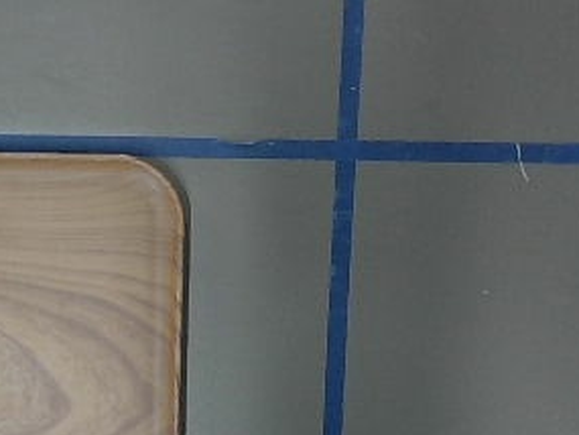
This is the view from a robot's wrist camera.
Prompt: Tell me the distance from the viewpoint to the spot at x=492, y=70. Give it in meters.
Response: 0.490 meters

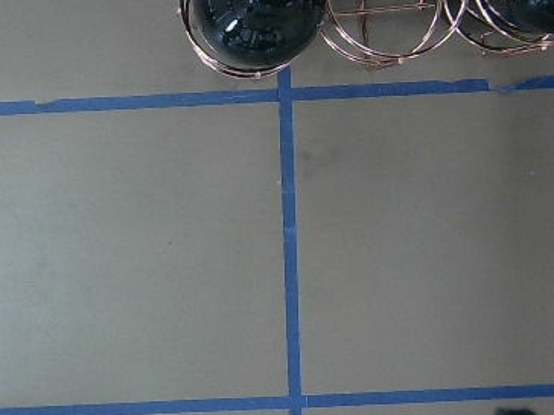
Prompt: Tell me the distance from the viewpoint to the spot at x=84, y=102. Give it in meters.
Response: 0.520 meters

